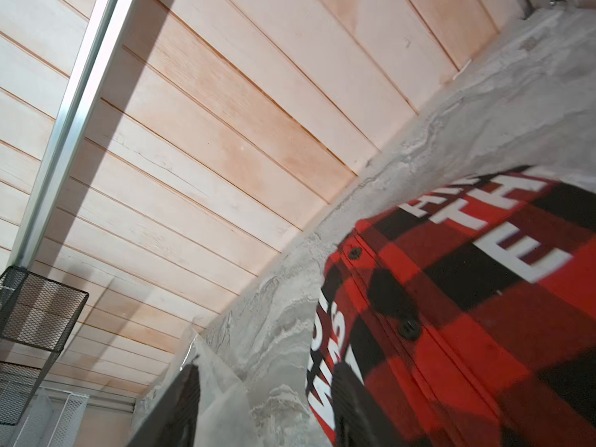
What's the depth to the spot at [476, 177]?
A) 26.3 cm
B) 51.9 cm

A

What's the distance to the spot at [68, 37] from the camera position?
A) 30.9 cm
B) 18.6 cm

A

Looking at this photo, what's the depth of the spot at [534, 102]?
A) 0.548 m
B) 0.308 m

B

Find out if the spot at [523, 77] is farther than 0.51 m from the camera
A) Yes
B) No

B

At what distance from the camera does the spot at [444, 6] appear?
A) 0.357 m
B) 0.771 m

A

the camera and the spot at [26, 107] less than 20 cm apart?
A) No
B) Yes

A

